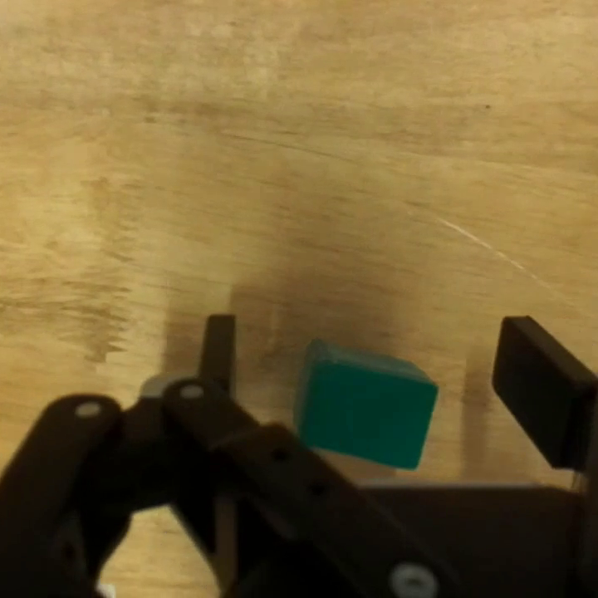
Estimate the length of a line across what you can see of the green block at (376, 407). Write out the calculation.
Real span ≈ 3.6 cm
Opposite edges: (299, 389), (430, 421)
Span in the image = √((430 - 299)² + (421 - 389)²) = 135 px
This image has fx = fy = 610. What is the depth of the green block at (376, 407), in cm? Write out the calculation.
Distance = focal length × real span / span in the image = 610 × 3.6 / 135 = 16.3 cm
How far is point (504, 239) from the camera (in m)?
0.19
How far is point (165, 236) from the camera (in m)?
0.19
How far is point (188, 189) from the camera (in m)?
0.19
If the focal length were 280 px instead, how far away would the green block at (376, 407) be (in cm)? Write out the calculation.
Distance = focal length × real span / span in the image = 280 × 3.6 / 135 = 7.5 cm
